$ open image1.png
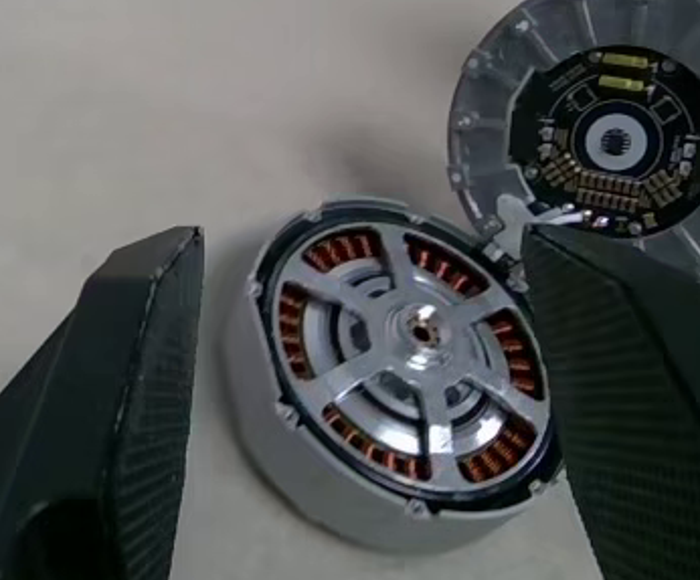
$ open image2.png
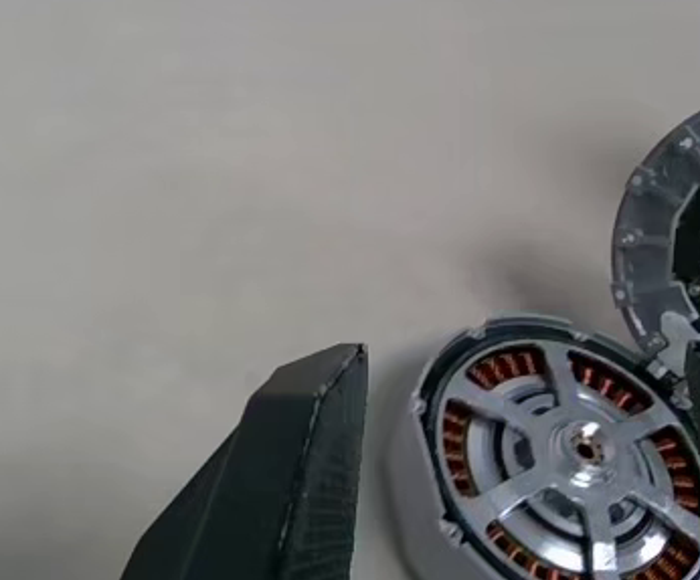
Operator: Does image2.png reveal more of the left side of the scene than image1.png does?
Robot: Yes.
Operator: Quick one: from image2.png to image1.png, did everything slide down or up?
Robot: Up.
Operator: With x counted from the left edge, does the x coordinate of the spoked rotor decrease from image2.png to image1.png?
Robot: Yes.
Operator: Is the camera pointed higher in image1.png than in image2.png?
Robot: No.
